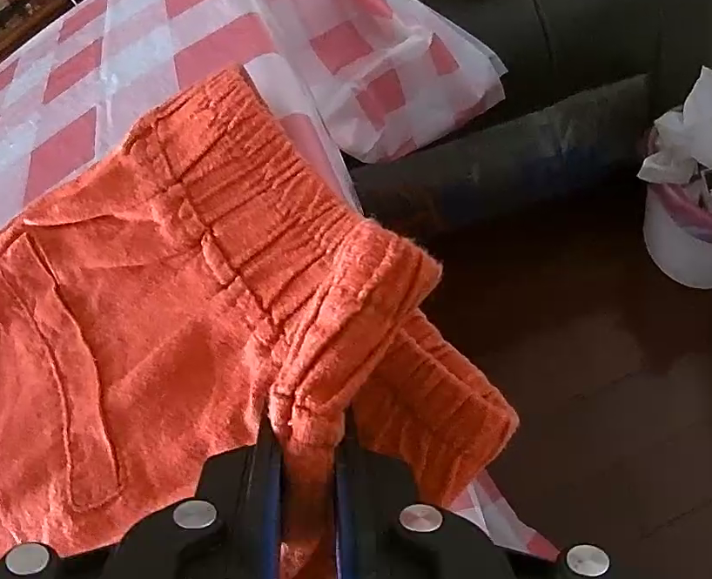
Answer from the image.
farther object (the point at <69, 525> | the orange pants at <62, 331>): orange pants at <62, 331>
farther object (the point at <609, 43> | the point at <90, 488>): point at <609, 43>
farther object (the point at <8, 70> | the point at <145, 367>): point at <8, 70>
